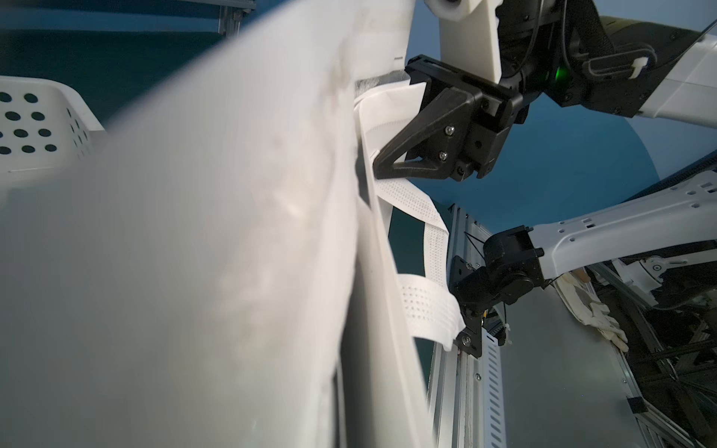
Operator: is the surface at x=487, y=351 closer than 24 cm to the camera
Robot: No
